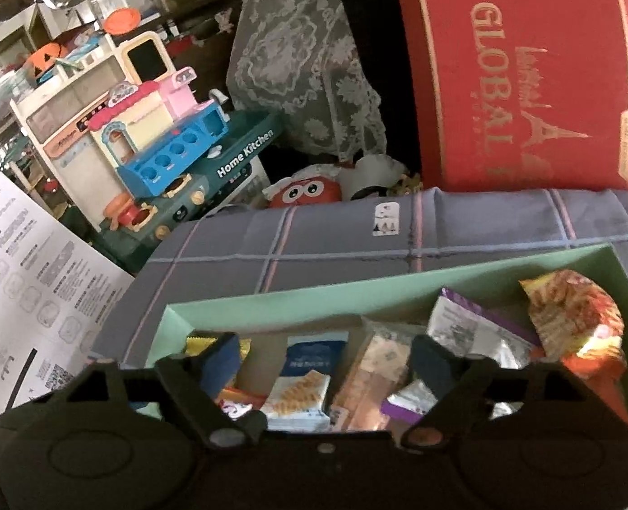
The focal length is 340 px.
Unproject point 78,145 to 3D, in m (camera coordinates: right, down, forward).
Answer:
(-0.567, -0.264, 0.630)

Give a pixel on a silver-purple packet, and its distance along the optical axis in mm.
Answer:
(474, 330), 211 mm

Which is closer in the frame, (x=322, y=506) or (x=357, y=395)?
(x=322, y=506)

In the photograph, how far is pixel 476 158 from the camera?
15.32 inches

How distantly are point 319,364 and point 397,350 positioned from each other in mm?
58

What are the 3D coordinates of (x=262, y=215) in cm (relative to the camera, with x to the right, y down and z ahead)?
(-6.7, -5.2, 43.2)

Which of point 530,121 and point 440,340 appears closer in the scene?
point 440,340

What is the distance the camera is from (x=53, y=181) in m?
0.582

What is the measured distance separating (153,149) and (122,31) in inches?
16.00

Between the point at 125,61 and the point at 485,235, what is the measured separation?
844 mm

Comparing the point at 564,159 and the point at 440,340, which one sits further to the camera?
the point at 564,159

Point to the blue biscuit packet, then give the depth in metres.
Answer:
[307, 375], 0.230 metres

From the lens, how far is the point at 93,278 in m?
0.492

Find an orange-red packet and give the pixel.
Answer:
(574, 316)

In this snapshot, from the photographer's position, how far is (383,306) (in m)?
0.249

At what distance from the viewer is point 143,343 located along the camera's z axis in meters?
0.348

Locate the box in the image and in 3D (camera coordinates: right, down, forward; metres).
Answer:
(312, 298), at (-0.001, 0.033, 0.254)

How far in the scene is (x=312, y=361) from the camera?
243 millimetres

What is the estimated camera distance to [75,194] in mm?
647

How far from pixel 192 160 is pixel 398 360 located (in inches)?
27.08

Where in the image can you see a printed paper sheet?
(9, 285)

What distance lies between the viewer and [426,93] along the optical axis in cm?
39.1
